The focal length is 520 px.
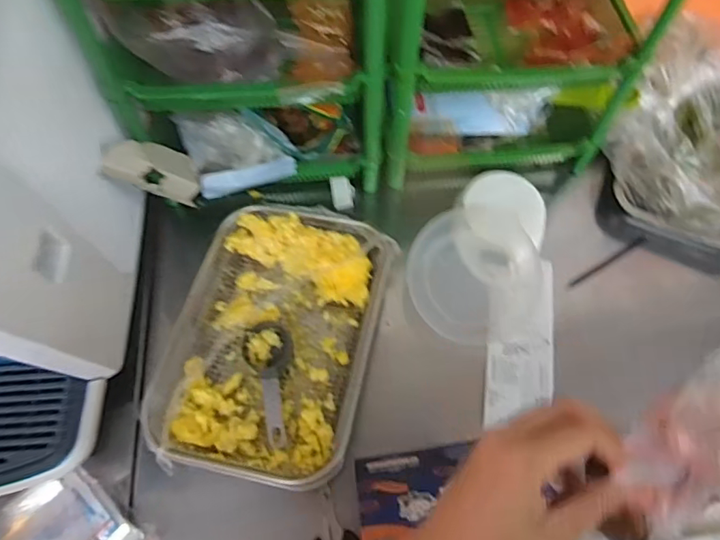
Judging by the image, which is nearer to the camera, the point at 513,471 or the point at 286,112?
the point at 513,471

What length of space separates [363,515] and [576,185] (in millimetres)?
551

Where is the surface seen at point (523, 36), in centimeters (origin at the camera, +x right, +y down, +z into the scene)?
(21.2, -30.3, 63.4)

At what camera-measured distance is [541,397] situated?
0.599m

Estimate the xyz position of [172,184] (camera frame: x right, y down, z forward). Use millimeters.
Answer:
(-209, -98, 586)

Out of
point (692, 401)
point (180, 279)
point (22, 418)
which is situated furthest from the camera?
point (180, 279)

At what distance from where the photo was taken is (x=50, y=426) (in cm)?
51.6

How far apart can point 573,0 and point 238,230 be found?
1.712 ft

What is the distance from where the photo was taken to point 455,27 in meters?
0.648

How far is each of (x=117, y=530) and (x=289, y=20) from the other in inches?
22.44

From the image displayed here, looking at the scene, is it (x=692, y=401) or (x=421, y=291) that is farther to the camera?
(x=421, y=291)

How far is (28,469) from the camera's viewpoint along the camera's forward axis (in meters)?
0.511

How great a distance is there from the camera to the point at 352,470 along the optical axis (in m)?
0.568

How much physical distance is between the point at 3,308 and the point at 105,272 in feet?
0.458

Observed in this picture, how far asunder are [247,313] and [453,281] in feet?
0.829

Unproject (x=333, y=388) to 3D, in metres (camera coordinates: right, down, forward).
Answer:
(-0.028, 0.130, 0.592)

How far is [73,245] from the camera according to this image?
18.43 inches

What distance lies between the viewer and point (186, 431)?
553mm

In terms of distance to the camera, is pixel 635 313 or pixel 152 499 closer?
pixel 152 499

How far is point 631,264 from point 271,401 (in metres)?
0.491

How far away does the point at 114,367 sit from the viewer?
56.2 cm

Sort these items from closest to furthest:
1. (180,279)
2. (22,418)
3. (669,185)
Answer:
(22,418)
(669,185)
(180,279)

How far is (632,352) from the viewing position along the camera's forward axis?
0.676m
